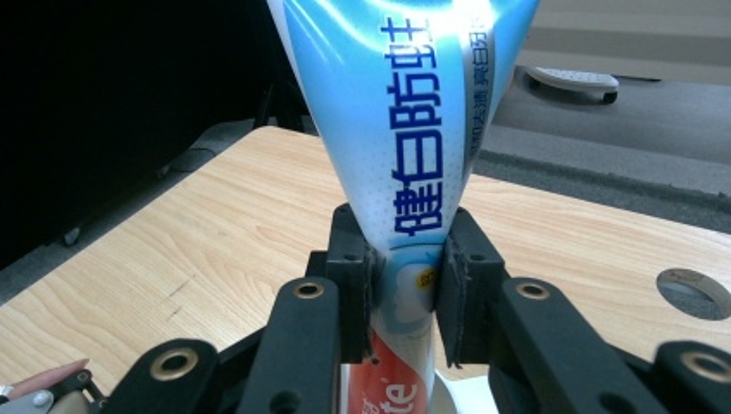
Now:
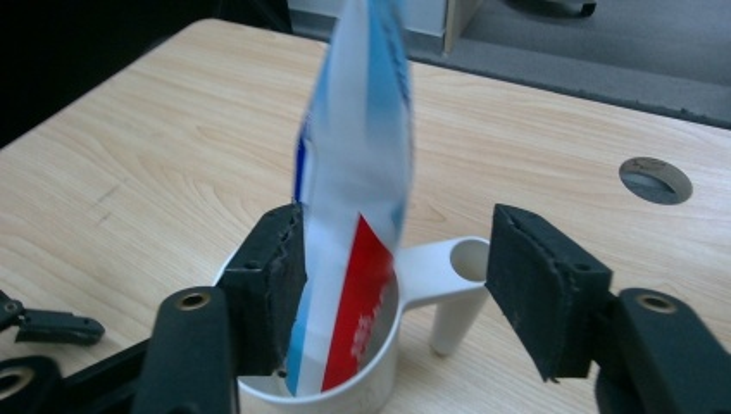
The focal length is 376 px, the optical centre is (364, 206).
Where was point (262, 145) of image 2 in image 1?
[315, 247]
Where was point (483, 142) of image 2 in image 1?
[520, 249]
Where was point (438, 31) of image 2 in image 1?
hidden
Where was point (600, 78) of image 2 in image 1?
[629, 162]
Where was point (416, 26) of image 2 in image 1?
hidden
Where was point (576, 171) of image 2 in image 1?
[613, 281]
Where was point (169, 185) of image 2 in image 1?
[232, 282]
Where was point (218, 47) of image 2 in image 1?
[275, 152]
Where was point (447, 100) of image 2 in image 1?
[483, 207]
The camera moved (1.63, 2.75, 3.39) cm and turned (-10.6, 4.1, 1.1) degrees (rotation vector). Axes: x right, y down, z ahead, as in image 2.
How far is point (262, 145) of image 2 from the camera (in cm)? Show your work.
Same point in image 1: (315, 247)
Lens distortion: small
Without the rotation = (315, 247) rotated by (10.6, -4.1, -1.1) degrees = (288, 178)
Parallax in y = 178 - 145 = 33 px
Pixels from centre = 178 - 206 = -28 px
Depth = (focal length · move down - pixels from centre · move ahead) / parallax = (376 · 2.75 - (-28) · 3.39) / 33 = (1034 - (-94.92)) / 33 = 1128.92 / 33 = 34.2 cm
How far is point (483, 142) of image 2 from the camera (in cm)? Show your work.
Same point in image 1: (520, 249)
Lens distortion: small
Without the rotation = (520, 249) rotated by (10.6, -4.1, -1.1) degrees = (489, 176)
Parallax in y = 176 - 142 = 34 px
Pixels from centre = 176 - 206 = -30 px
Depth = (focal length · move down - pixels from centre · move ahead) / parallax = (376 · 2.75 - (-30) · 3.39) / 34 = (1034 - (-101.7)) / 34 = 1135.7 / 34 = 33.4 cm
